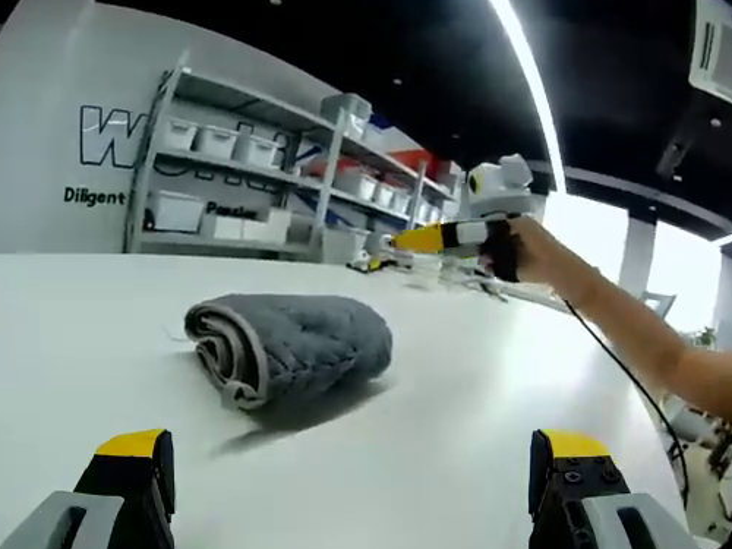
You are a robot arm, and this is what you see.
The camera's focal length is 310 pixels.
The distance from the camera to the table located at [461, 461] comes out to 21 cm.
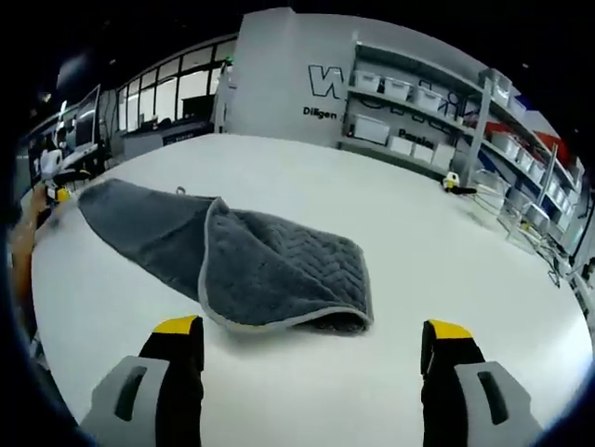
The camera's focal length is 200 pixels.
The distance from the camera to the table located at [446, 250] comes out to 32 cm.
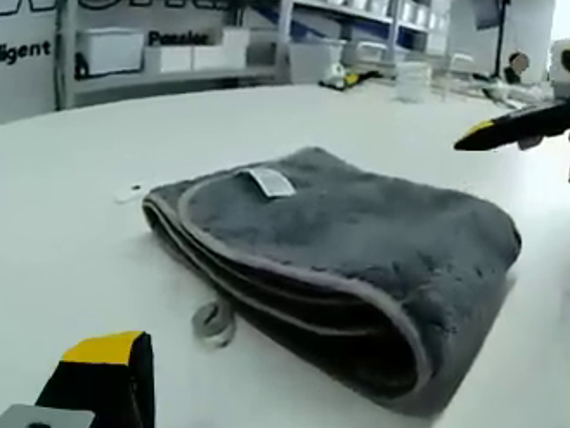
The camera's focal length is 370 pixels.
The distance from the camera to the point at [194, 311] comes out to 22 cm.
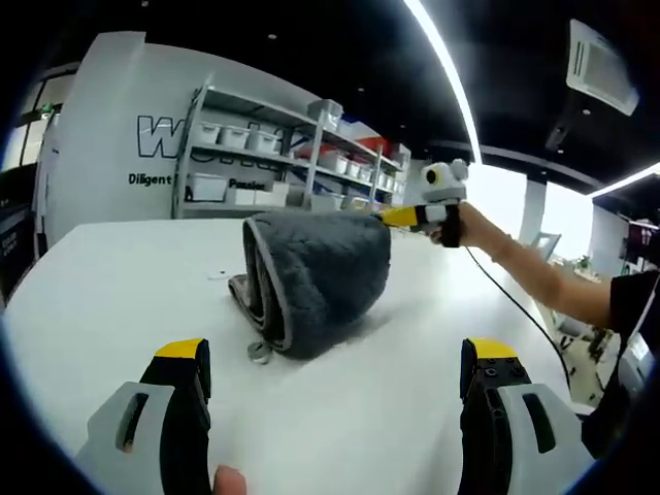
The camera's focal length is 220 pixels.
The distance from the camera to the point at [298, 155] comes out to 289 cm.
